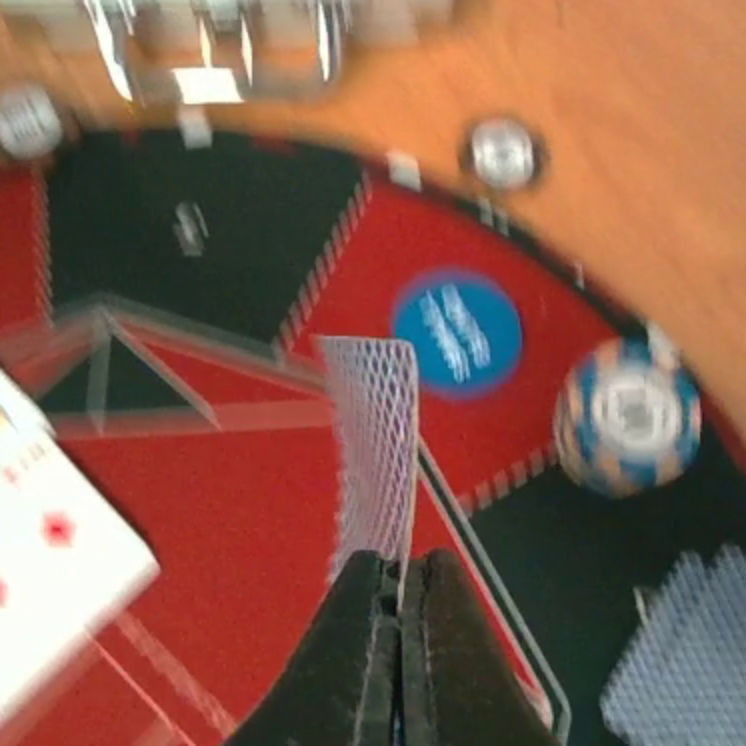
1. Quick check: width of the striped chip?
1: 50 millimetres
2: 23 millimetres
3: 110 millimetres
4: 238 millimetres
1: 50 millimetres
2. Please compare the blue button and the striped chip and say which is nearer to the camera.
1: the blue button
2: the striped chip
2: the striped chip
3. dist the striped chip at (629, 413) to the blue button at (459, 323)?
1: 119 millimetres
2: 81 millimetres
3: 175 millimetres
4: 55 millimetres
2: 81 millimetres
